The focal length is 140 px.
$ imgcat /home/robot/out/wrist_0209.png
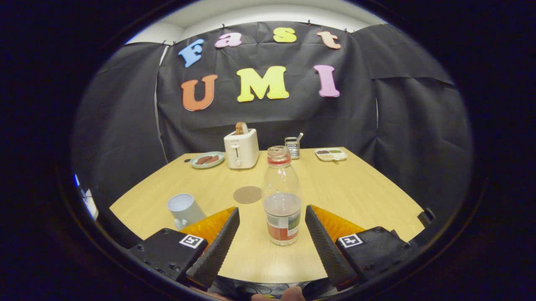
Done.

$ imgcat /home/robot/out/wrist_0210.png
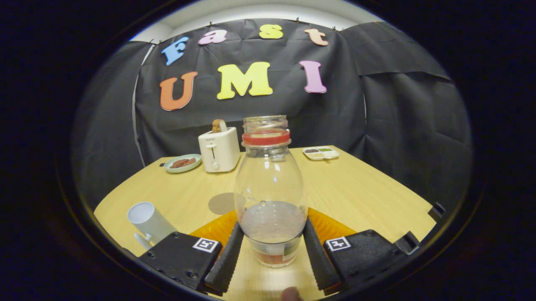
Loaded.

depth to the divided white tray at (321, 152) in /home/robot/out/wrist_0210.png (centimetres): 60.4
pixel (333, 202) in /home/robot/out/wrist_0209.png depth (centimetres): 35.5
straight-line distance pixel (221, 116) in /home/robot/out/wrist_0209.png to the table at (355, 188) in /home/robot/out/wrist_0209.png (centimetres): 89.5
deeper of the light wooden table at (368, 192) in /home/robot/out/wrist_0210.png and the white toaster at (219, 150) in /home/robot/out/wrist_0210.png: white toaster
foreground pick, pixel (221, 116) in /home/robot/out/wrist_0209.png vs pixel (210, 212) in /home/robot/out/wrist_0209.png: pixel (210, 212) in /home/robot/out/wrist_0209.png
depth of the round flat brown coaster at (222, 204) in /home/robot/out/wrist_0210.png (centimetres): 31.9
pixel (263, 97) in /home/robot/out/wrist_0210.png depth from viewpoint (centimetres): 74.8
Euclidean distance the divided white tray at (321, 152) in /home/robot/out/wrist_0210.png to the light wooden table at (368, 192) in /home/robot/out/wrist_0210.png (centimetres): 32.5
